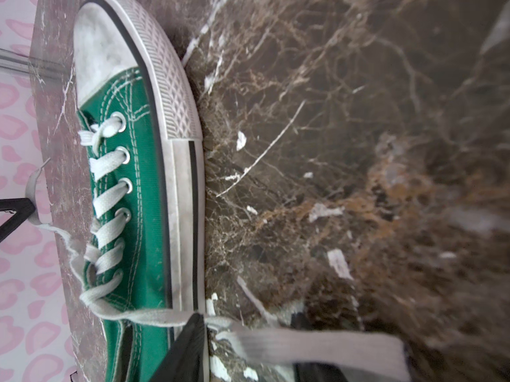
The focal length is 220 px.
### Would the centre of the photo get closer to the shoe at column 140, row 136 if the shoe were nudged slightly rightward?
yes

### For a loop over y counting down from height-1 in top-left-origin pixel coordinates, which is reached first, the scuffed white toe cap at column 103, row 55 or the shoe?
the shoe

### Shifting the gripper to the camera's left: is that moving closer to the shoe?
yes

